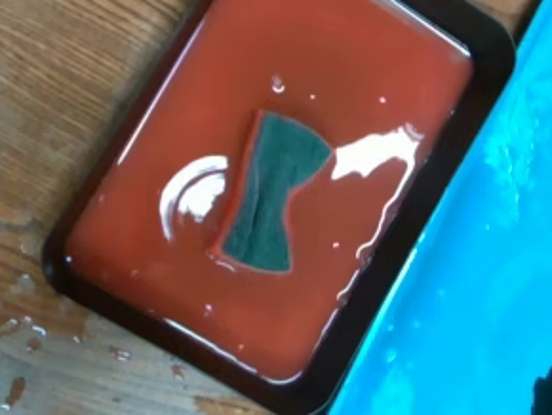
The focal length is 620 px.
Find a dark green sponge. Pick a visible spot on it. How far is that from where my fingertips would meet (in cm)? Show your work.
Where the fingertips would meet: at (230, 392), depth ≈ 9.5 cm
Dark green sponge: at (271, 191), depth ≈ 38.6 cm
Ahead = object depth - fingertip depth = 38.6 - 9.5 = 29.1 cm
Right of the fingertips ≈ 2.2 cm
Down from the fingertips ≈ -2.3 cm
Total distance = sqrt(ahead^2 + right^2 + down^2) = sqrt(29.1^2 + 2.2^2 + (-2.3)^2) = 29.3 cm
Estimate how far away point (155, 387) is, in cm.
38.0
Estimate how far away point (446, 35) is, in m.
0.401
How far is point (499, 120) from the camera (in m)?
0.409
